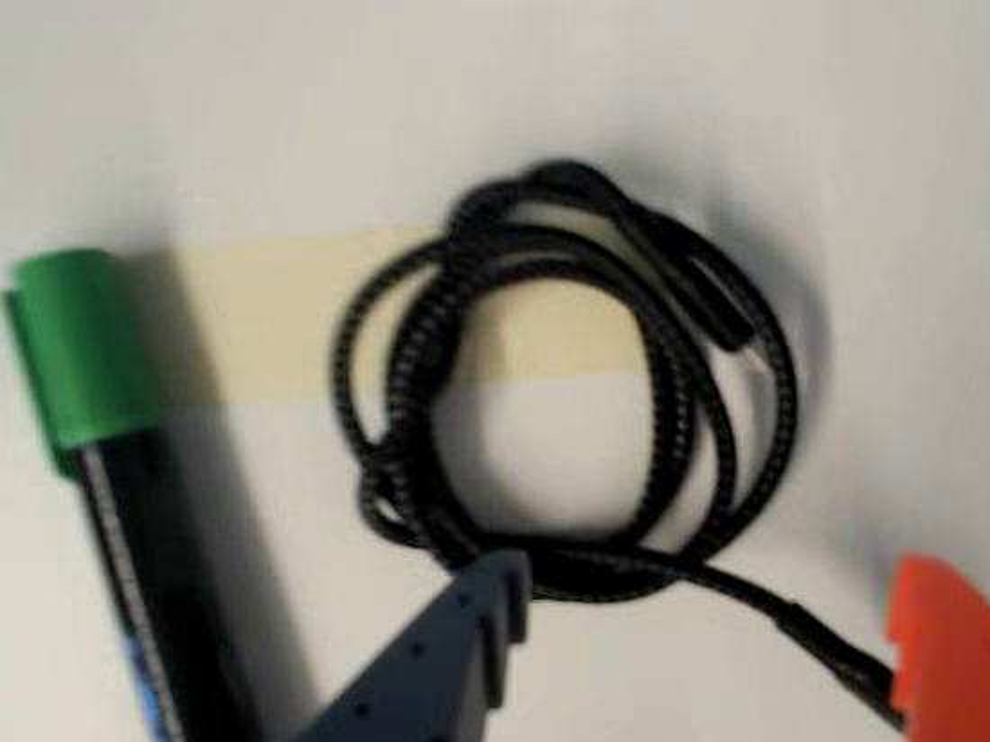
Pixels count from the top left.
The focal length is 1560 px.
Input: The green cap near column 80, row 353 — real length? Round it.
Output: 0.03 meters
Input: How wide does the hand have to open to take the green cap near column 80, row 353? Round it.
Output: 0.02 meters
